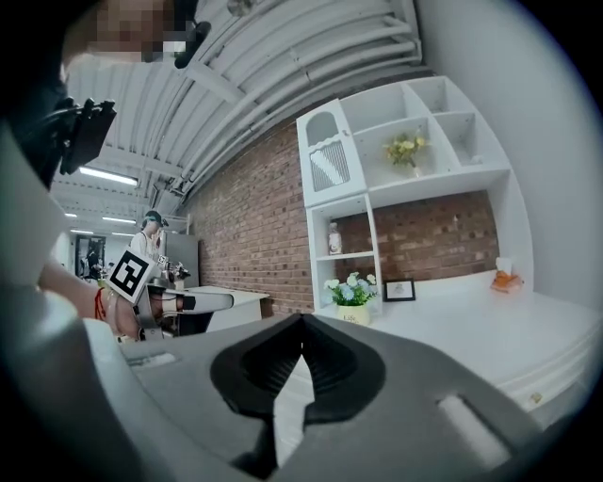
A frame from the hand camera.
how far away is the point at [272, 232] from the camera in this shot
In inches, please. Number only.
47.9
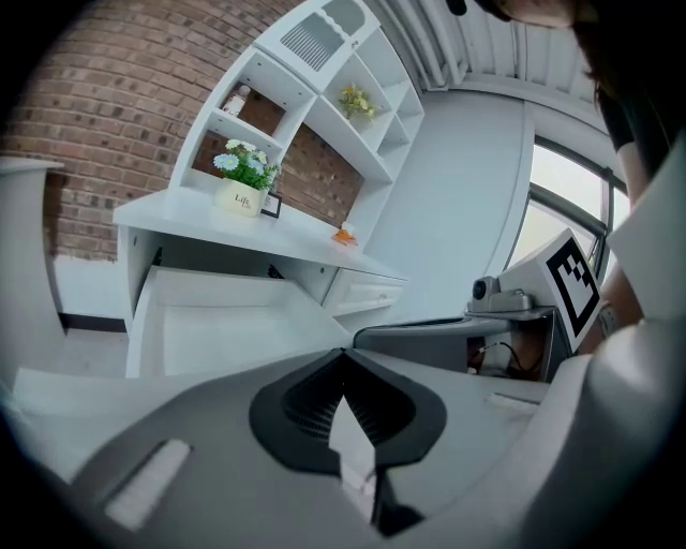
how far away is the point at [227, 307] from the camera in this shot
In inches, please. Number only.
12.8
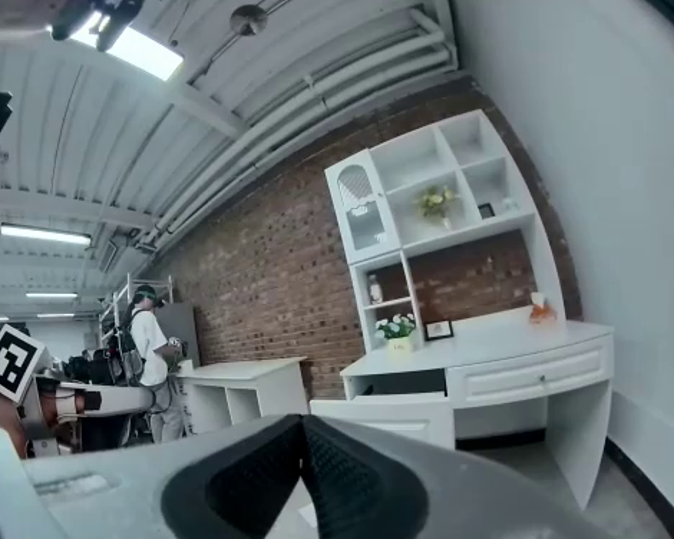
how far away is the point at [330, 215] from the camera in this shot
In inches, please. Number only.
66.4
